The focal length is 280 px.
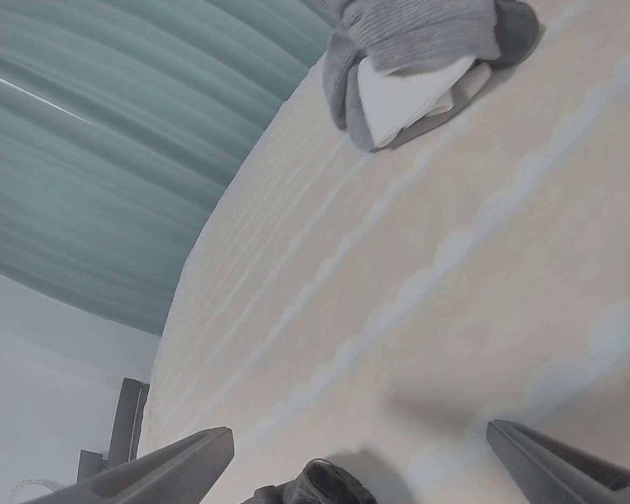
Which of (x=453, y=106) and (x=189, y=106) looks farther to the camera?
(x=189, y=106)

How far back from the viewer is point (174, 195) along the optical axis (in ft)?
5.18

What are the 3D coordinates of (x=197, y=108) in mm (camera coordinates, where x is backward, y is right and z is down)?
(-1294, -589, -713)

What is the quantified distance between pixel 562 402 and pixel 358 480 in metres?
0.10

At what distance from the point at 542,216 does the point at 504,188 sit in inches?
1.07

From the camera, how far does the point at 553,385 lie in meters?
0.07

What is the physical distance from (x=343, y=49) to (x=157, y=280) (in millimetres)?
2145

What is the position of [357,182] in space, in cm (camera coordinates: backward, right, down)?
(-24.1, 3.6, -6.0)

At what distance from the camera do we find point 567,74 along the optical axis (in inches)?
4.17

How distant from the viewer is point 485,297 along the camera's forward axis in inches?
4.08

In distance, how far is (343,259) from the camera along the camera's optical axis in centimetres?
20.7

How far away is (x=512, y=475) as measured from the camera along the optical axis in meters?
0.05

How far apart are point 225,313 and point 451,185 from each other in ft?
1.17

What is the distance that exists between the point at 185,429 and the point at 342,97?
0.51 meters

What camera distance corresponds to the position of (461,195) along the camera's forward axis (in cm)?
13.9

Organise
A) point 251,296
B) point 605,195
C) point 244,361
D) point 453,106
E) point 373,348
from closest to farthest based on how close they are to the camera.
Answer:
point 605,195 < point 373,348 < point 453,106 < point 244,361 < point 251,296

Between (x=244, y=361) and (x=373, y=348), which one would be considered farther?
(x=244, y=361)

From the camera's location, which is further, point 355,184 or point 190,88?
point 190,88

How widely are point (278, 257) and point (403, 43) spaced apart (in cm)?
23.8

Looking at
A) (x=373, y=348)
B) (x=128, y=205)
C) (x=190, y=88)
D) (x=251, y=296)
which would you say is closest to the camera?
(x=373, y=348)

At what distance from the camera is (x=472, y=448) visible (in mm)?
78

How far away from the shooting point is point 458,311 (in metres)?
0.11

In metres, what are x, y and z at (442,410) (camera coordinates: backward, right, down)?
(-0.096, 0.052, 0.065)
